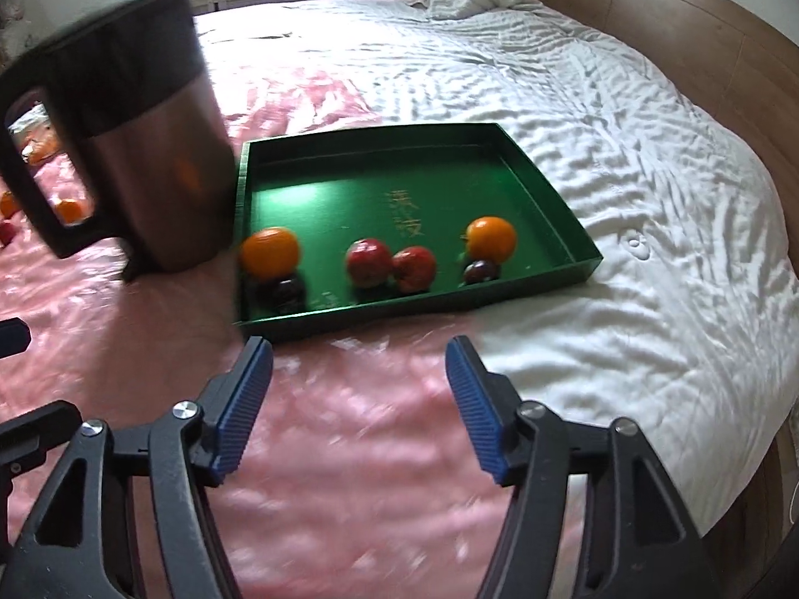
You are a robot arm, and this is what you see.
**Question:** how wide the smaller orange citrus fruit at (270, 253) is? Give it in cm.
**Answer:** I'd estimate 4.5 centimetres.

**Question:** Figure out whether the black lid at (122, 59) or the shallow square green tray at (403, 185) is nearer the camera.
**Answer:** The black lid, it seems.

